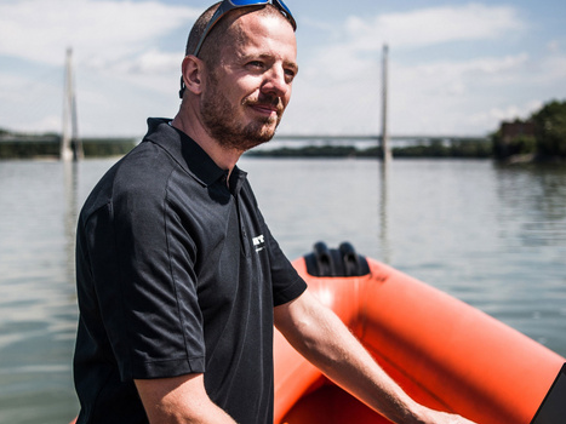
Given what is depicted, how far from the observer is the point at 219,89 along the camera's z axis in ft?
3.36

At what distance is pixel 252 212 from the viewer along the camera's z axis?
3.97 feet

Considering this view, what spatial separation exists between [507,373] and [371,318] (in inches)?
31.6

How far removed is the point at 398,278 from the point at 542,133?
5767 cm

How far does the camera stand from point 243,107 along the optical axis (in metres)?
1.03

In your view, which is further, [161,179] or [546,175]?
[546,175]

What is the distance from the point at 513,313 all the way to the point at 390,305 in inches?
139

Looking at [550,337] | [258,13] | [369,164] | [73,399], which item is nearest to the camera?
[258,13]

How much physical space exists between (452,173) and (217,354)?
38.8m

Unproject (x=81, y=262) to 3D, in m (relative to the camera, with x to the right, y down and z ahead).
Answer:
(-0.30, 0.08, 0.94)

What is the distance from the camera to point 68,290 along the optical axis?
6.49 meters

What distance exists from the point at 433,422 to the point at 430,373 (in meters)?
1.17

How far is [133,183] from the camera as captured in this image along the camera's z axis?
89cm

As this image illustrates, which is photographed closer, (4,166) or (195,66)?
(195,66)

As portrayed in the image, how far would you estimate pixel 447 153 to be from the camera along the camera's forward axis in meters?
66.0

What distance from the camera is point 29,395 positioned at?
3783mm

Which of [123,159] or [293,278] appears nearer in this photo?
[123,159]

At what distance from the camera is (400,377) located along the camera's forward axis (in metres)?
2.58

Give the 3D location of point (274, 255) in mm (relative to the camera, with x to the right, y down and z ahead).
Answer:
(-18, 86, 1285)

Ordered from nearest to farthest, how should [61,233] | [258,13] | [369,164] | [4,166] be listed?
[258,13], [61,233], [4,166], [369,164]

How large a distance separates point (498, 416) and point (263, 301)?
3.78 feet

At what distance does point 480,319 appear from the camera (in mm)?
2479

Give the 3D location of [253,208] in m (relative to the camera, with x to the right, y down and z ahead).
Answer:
(-0.06, -0.01, 1.22)
